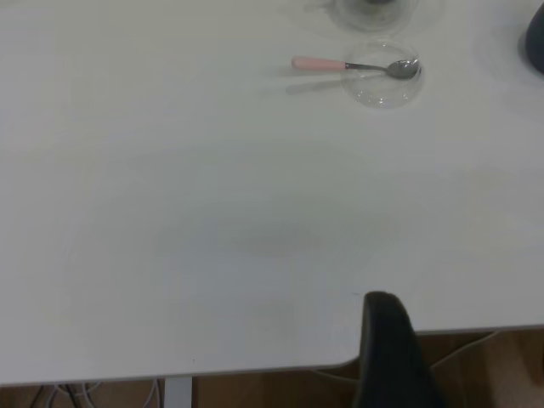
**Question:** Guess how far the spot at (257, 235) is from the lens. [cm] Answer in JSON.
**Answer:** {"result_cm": 49.4}

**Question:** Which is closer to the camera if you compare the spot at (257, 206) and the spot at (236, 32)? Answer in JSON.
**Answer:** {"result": "spot at (257, 206)"}

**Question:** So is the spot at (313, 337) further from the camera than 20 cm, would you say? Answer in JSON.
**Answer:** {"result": true}

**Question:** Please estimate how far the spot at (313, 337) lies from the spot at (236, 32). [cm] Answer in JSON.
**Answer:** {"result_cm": 35.4}

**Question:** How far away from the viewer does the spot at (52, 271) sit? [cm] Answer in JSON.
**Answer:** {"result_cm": 48.0}

